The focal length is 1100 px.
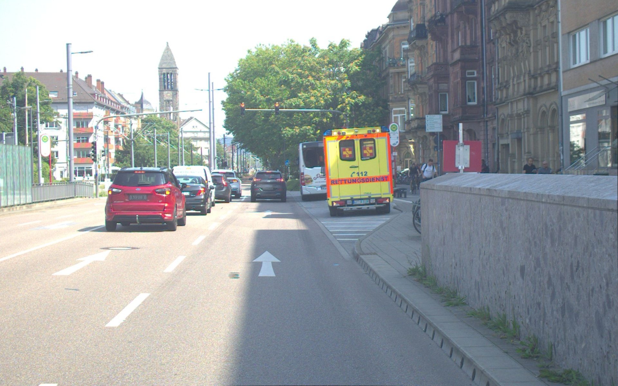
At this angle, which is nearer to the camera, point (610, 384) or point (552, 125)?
point (610, 384)

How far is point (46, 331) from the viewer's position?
1070 cm

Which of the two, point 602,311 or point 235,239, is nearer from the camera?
point 602,311

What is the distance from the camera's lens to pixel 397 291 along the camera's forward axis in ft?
44.5

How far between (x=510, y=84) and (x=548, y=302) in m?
55.3

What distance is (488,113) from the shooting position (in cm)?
6713

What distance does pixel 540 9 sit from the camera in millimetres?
53864

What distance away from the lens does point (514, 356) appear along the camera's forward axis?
8514mm

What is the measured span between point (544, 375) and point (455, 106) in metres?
71.5

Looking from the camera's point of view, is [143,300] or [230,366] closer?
[230,366]

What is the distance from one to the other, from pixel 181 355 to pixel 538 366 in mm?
3053

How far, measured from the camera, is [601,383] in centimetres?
691

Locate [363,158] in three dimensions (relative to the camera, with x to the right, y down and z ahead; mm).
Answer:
(1784, -962, 34763)

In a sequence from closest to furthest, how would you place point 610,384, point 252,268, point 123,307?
point 610,384 < point 123,307 < point 252,268

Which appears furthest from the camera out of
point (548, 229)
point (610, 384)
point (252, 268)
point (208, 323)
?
point (252, 268)

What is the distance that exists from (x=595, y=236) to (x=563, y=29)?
46313 mm

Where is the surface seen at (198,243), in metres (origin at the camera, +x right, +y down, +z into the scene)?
(-2.28, 1.13, 23.12)

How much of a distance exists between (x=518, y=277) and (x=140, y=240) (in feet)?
51.5

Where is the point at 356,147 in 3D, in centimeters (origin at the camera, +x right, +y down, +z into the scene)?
(157, -129, 3461)

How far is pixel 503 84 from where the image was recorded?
65237mm

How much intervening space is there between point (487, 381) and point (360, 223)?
23.0 meters

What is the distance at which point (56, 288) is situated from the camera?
1447cm

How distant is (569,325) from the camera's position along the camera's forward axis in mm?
7670
